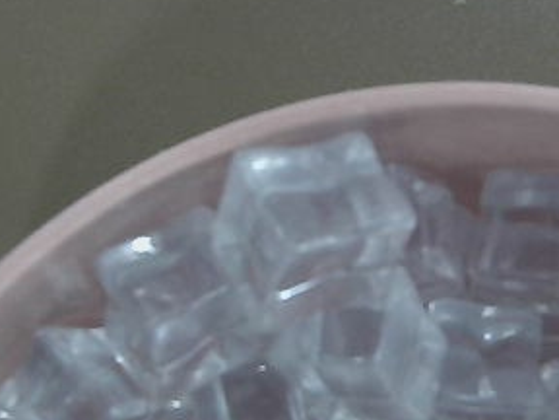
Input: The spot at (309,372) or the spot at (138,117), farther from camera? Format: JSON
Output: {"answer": "spot at (138,117)"}
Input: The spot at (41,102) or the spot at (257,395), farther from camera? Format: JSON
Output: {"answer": "spot at (41,102)"}
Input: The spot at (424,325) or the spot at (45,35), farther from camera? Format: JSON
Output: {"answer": "spot at (45,35)"}
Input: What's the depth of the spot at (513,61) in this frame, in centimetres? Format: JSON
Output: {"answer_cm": 22.7}
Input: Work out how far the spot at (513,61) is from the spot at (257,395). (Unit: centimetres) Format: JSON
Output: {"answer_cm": 11.4}
